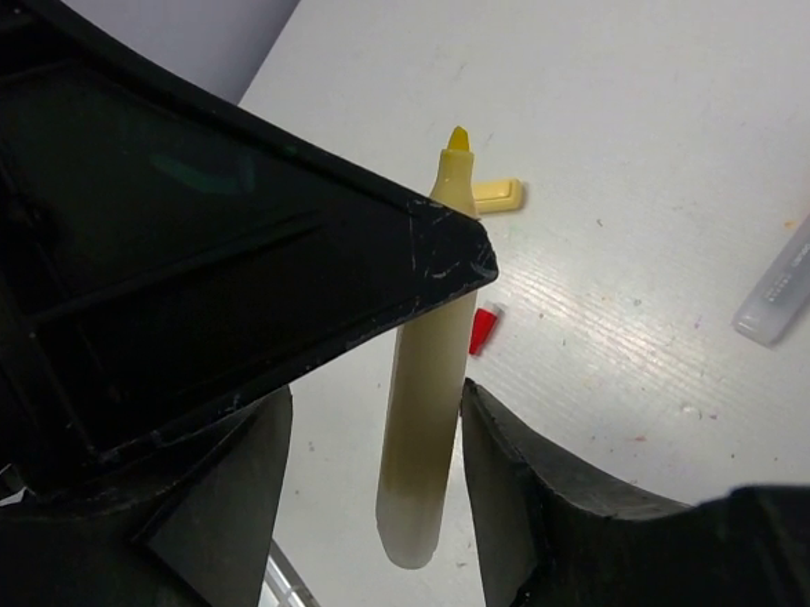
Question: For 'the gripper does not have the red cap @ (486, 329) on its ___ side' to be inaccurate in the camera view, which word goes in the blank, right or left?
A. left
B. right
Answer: B. right

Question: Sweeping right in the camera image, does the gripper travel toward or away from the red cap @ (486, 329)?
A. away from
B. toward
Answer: B. toward

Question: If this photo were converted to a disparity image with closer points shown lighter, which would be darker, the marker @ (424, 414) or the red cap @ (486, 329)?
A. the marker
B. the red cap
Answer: B. the red cap

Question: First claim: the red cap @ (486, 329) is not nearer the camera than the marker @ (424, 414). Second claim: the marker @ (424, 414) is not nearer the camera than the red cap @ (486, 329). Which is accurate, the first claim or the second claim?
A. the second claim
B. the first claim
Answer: B. the first claim

